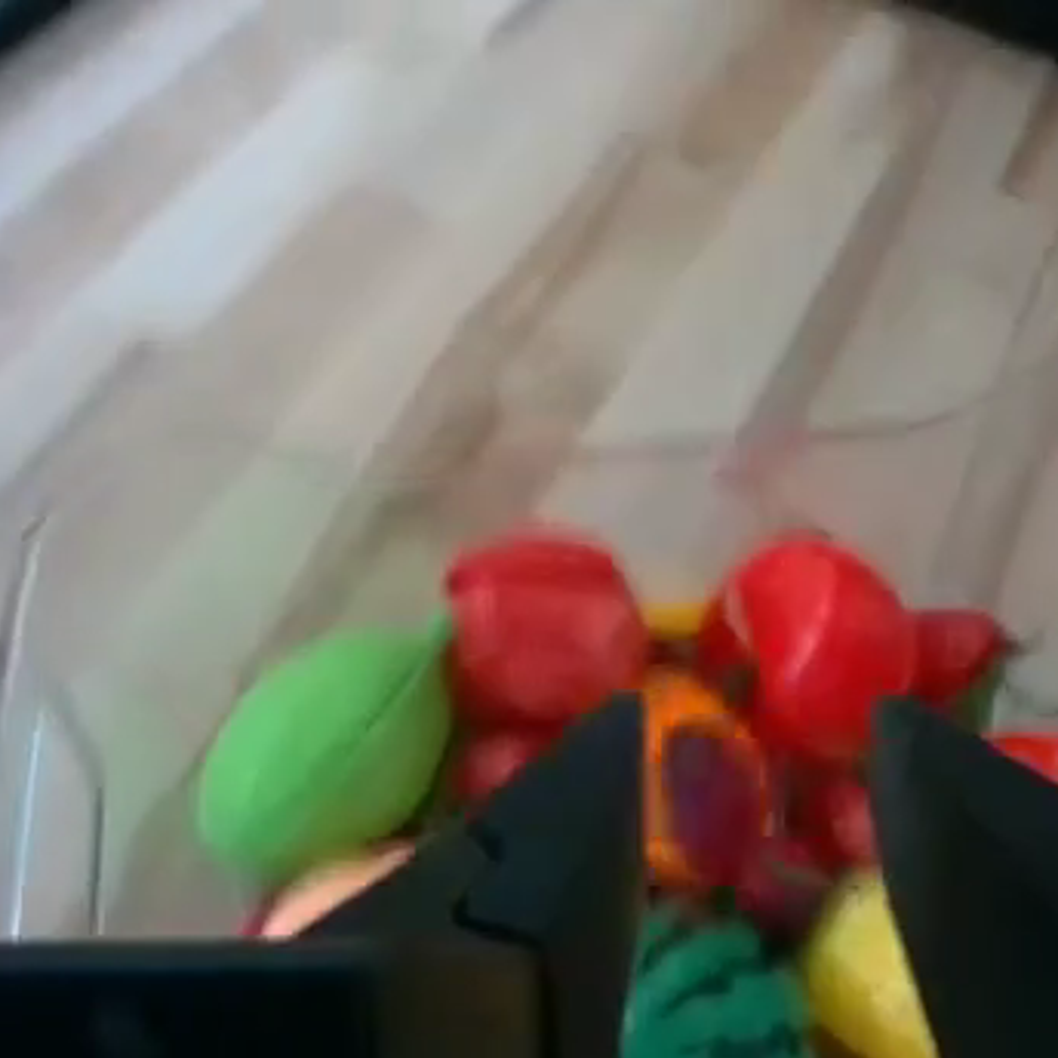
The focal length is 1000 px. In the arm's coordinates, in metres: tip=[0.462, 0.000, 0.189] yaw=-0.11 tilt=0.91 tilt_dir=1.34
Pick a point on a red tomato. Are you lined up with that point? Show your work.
Red tomato: at (548, 644)
Where the gripper would land if it went straight down: (608, 990)
Gap right in the image: about -0.022 m
Gap up in the image: about 0.066 m
Image right, in the arm's axes = (cos(yaw), sin(yaw)) = (cos(-0.11), sin(-0.11)) = (0.994, -0.110)
Image up, in the arm's axes = (-sin(yaw), cos(yaw)) = (0.110, 0.994)
Move = gap right * image right + gap up * image up = -0.022 * (0.994, -0.110) + 0.066 * (0.110, 0.994) = (-0.015, 0.068) m
Goal = tip + move = (0.462, 0.000) + (-0.015, 0.068) = (0.447, 0.068) m
Length of the move = sqrt((-0.015)^2 + 0.068^2) = 0.070 m
Lined up (within 0.02 m)? 0.070 >= 0.02, so no
